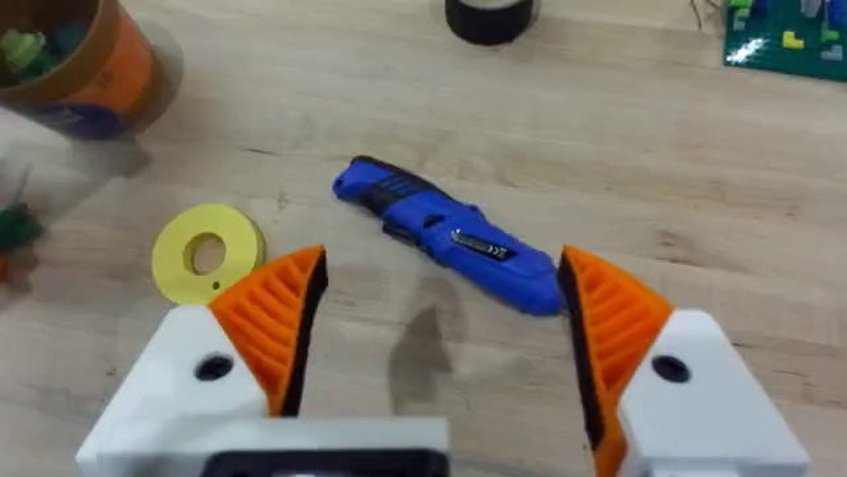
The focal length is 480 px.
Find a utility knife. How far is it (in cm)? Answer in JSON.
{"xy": [444, 236], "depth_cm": 36.8}
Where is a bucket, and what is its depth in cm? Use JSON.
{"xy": [80, 66], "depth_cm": 37.4}
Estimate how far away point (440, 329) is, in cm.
38.7
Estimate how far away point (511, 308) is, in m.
0.388
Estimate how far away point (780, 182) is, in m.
0.406
